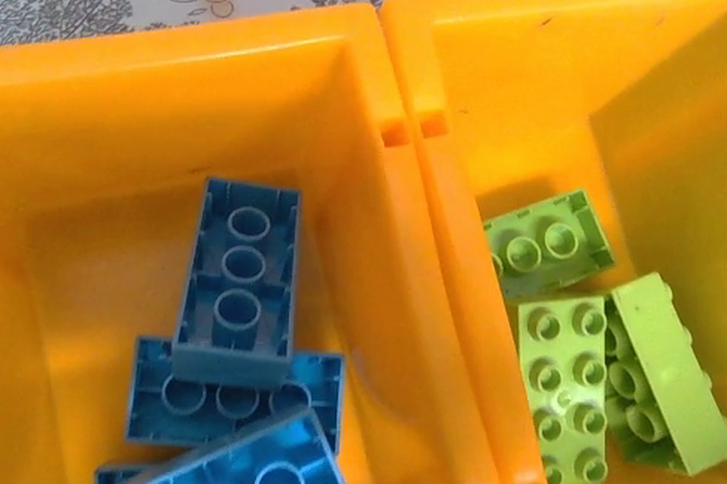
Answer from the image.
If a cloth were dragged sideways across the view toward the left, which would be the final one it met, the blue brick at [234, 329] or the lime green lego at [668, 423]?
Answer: the blue brick
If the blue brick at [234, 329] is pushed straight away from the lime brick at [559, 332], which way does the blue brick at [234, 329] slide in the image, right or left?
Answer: left
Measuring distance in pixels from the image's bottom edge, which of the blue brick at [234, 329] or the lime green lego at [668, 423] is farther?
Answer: the blue brick
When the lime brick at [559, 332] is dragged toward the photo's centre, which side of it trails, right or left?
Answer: right
